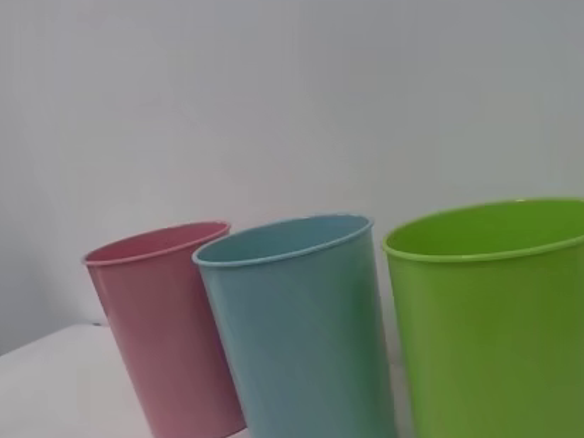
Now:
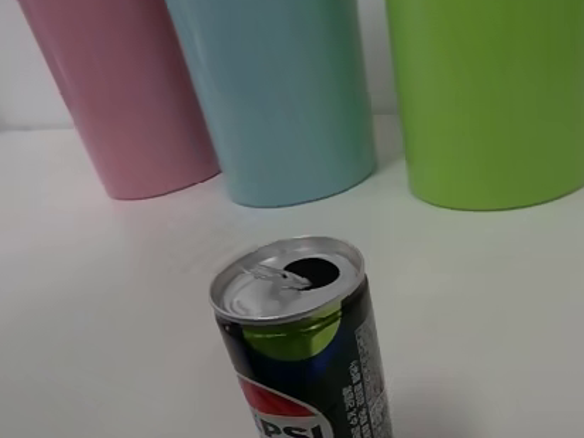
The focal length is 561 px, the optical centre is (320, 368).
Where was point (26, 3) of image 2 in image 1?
[101, 293]
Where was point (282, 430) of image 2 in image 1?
out of view
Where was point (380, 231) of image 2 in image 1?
out of view
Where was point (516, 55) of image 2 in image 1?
[515, 419]
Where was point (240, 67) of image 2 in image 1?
[271, 376]
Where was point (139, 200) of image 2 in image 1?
out of view
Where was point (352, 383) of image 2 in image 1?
out of view
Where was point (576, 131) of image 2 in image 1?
out of view
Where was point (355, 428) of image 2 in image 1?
out of view
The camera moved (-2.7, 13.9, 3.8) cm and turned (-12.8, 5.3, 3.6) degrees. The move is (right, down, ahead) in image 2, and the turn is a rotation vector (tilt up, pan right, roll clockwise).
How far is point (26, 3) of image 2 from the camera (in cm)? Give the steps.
Match in image 1: (101, 293)
Lens distortion: too large to triangulate
Estimated depth ≈ 49.0 cm
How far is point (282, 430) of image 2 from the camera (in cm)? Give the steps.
Match in image 1: out of view, so can't triangulate
Estimated depth ≈ 19.2 cm
